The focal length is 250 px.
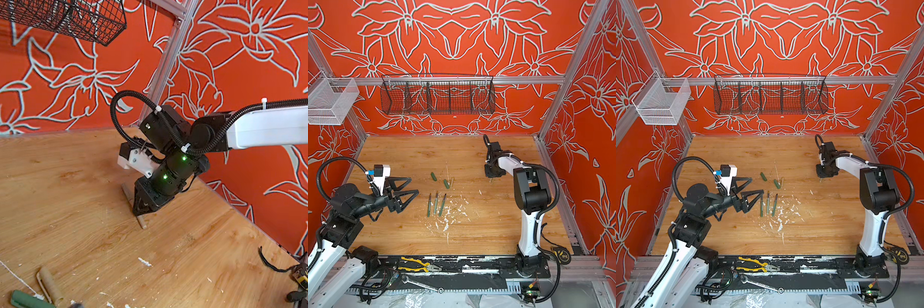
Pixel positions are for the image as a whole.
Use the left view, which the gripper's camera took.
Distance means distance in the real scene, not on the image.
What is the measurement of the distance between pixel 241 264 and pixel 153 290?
245 millimetres

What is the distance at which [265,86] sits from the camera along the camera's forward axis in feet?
2.385

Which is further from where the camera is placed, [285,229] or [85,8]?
[285,229]

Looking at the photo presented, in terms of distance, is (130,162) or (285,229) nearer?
(130,162)

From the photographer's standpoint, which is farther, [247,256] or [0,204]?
[247,256]

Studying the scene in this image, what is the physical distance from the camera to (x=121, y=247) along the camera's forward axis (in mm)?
498

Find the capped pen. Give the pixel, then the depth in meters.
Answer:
(142,223), 0.566 meters

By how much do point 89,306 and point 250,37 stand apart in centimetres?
74.4

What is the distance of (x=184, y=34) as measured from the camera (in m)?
0.873

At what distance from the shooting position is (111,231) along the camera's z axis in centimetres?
52.5

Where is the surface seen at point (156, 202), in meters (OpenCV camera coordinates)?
(0.008, 0.091, 0.514)

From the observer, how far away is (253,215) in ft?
2.653

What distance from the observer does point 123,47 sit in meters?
0.774

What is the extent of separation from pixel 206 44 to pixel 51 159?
564 mm

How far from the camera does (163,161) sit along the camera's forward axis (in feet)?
1.689

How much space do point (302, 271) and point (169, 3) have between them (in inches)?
30.74

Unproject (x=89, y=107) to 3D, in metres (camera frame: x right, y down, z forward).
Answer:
(-0.176, -0.123, 0.805)

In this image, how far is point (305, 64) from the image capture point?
645 mm
